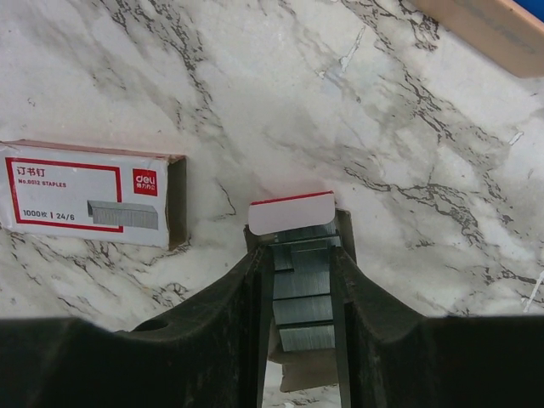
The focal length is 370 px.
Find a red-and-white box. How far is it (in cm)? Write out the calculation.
Pixel: (89, 193)
Edge pixels: (84, 238), (93, 148)
Span in pixels = √((93 − 84)² + (238 − 148)²) = 90 px
Real span ≈ 3.7 cm
Distance from the camera = focal length × real span ÷ span in pixels = 370 × 3.7 ÷ 90 = 15.2 cm
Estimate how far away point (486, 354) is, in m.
0.032
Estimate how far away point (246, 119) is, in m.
0.148
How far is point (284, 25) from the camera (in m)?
0.138
